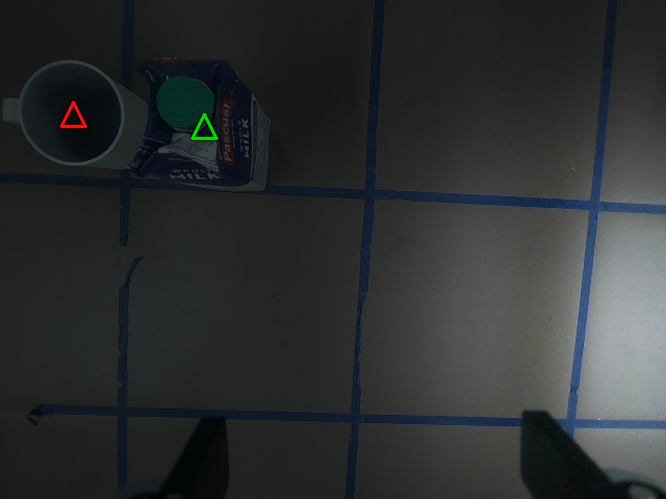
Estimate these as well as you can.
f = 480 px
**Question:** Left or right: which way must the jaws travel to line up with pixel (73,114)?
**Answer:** Left.

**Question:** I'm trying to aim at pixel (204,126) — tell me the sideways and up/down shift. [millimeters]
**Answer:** 93 millimeters to the left, then 118 millimeters up.

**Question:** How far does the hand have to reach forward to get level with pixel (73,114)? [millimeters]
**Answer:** 313 millimeters.

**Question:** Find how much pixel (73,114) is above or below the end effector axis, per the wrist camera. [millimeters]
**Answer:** 151 millimeters up.

